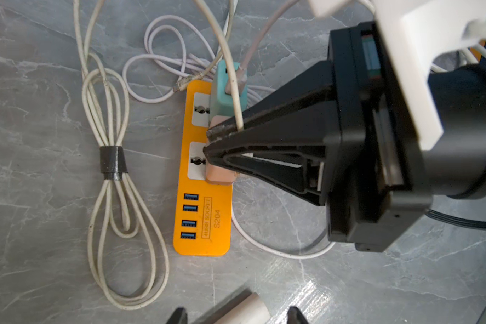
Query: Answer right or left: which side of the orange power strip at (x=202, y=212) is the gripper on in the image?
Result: right
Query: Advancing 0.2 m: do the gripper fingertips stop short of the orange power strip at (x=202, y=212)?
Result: Nope
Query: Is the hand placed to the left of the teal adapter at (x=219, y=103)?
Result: Nope
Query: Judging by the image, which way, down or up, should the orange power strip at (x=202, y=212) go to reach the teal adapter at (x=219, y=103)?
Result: up
